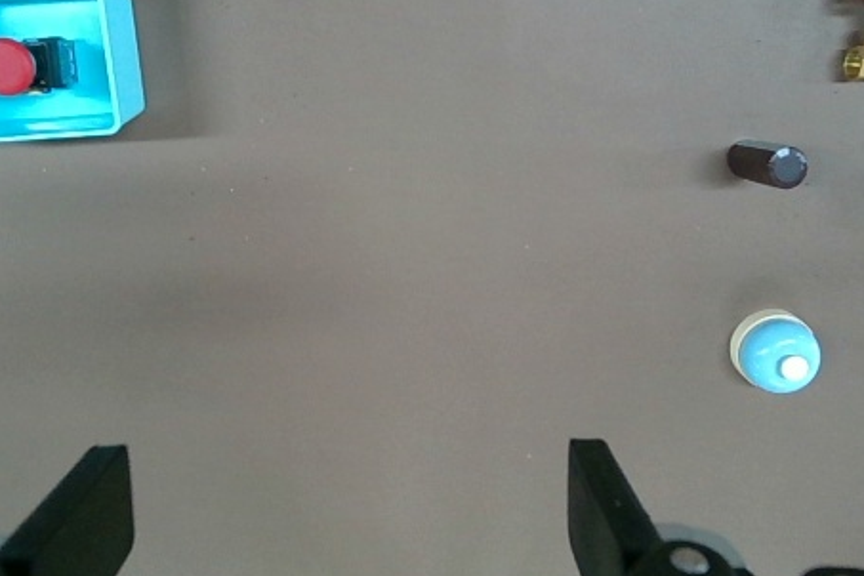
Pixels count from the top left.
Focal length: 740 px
Relative to the gripper, where exactly is the light-blue bin located at 119,58: left/right, above/below, ahead/behind? Tell me briefly.
=> 7.3 inches to the left, 4.6 inches up and 14.2 inches forward.
